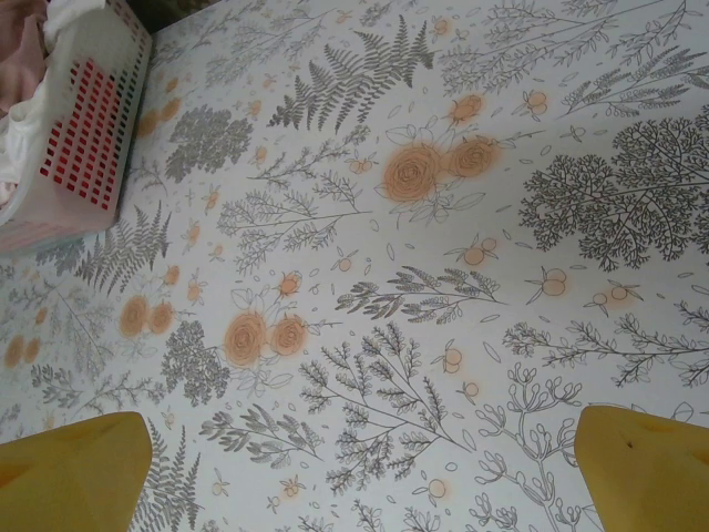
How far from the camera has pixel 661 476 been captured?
0.07m

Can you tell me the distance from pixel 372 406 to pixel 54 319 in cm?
40.7

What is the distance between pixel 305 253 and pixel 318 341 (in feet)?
0.23

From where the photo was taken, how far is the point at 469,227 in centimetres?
26.4

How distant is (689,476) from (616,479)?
0.02m

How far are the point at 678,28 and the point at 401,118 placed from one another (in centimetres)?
16.8

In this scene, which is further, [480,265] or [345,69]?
[345,69]

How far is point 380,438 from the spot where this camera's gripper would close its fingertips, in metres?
0.17

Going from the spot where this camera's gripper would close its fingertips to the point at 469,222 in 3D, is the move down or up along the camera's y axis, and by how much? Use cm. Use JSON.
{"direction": "up", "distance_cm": 6.2}

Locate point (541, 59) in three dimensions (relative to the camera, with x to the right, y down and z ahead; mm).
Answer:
(117, -132, 274)

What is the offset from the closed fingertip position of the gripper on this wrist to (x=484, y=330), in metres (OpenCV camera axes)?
(0.069, 0.001, 0.147)

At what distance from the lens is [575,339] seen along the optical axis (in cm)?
21.7

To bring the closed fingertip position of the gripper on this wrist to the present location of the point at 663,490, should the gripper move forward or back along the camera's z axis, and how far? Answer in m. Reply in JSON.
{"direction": "back", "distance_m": 0.024}

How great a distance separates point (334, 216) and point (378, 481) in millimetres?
178

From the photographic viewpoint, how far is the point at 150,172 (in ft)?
1.53

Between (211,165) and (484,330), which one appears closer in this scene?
(484,330)

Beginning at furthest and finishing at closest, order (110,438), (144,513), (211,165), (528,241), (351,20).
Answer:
(211,165), (351,20), (144,513), (528,241), (110,438)

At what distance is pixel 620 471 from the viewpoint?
8.0cm

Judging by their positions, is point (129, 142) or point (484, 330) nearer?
point (484, 330)

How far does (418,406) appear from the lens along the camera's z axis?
0.808 ft

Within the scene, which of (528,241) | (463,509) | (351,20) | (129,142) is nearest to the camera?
(463,509)

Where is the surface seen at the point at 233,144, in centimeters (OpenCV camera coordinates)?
(-11.8, -11.4, 40.7)

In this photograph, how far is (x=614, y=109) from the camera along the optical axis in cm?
24.2

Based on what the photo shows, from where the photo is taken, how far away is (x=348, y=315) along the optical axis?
28.7 centimetres

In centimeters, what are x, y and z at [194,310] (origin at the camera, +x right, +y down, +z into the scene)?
(-13.8, 3.8, 36.3)

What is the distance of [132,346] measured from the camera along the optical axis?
1.282ft
